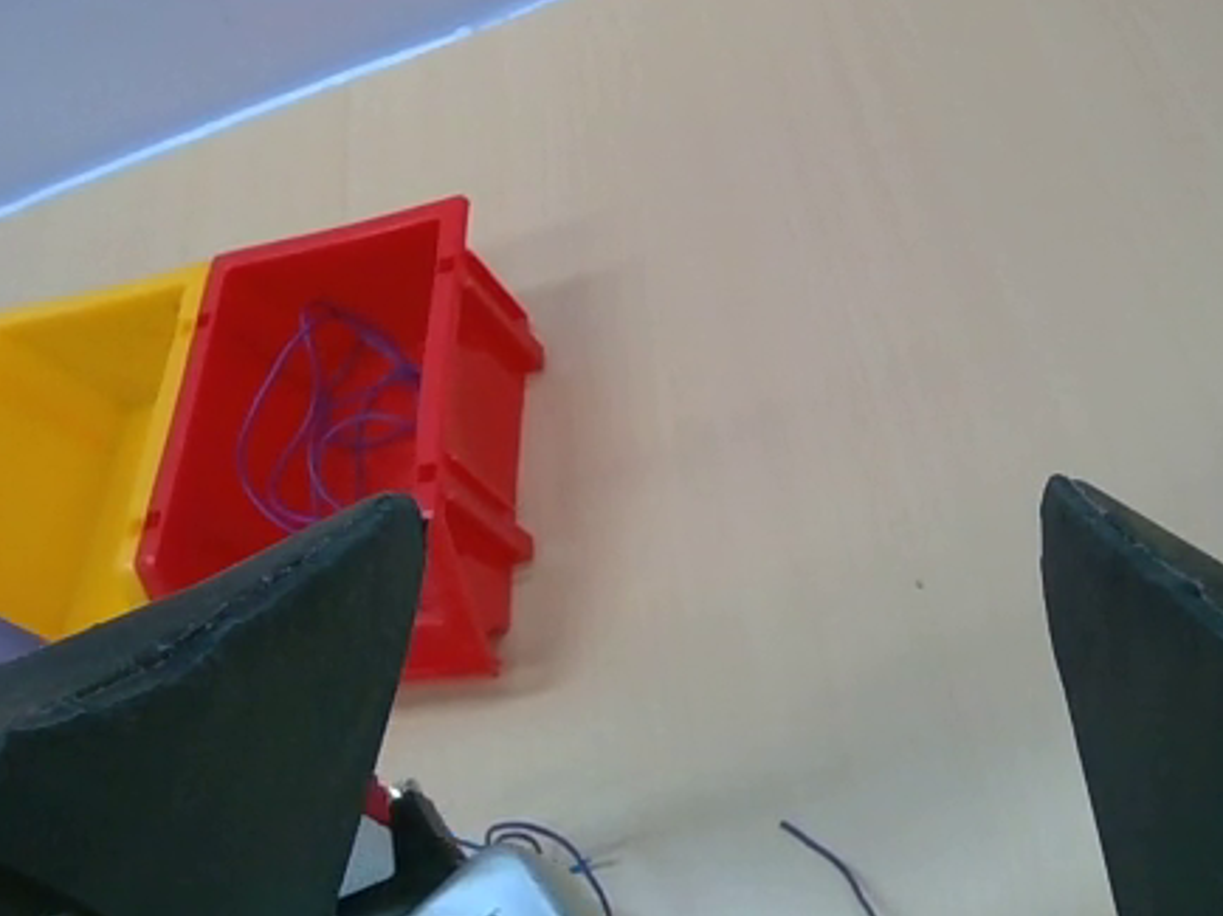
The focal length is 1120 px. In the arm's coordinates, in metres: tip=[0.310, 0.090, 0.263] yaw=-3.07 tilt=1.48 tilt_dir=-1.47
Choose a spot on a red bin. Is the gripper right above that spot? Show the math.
Red bin: pixel (401, 271)
Spot straight below the gripper: (1005, 855)
Offset right in the picture ≈ -0.208 m
Offset up in the picture ≈ 0.225 m
Picture right, in the arm's axes = (cos(yaw), sin(yaw)) = (cos(-3.07), sin(-3.07)) = (-0.997, -0.072)
Picture up, in the arm's axes = (-sin(yaw), cos(yaw)) = (0.072, -0.997)
Move = offset right × picture right + offset up × picture up = -0.208 × (-0.997, -0.072) + 0.225 × (0.072, -0.997) = (0.224, -0.209) m
New position = tip + move = (0.310, 0.090) + (0.224, -0.209) = (0.534, -0.119) m
Distance to move = √(0.224² + (-0.209)²) = 0.306 m
Lined up (within 0.02 m)? 0.306 ≥ 0.02, so no
